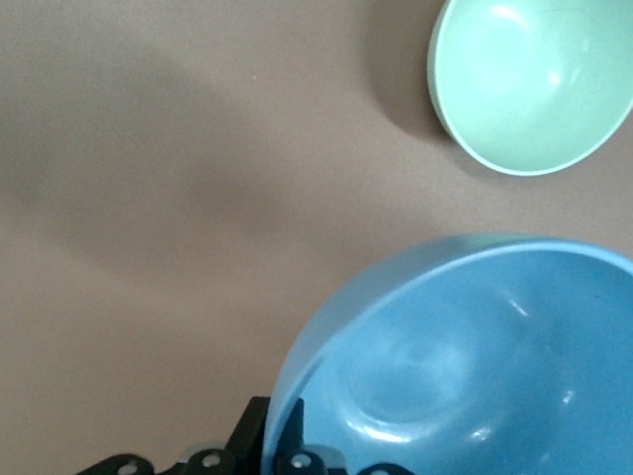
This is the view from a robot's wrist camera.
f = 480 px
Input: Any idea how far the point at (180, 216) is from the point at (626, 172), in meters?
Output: approx. 0.334 meters
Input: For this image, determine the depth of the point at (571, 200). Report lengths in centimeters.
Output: approx. 37.1 centimeters
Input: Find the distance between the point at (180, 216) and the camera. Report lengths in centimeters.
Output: approx. 32.0 centimeters
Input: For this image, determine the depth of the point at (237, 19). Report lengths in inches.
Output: approx. 11.6 inches
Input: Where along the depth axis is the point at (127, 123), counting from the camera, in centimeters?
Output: approx. 29.8 centimeters
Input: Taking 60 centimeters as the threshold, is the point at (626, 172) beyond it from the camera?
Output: no
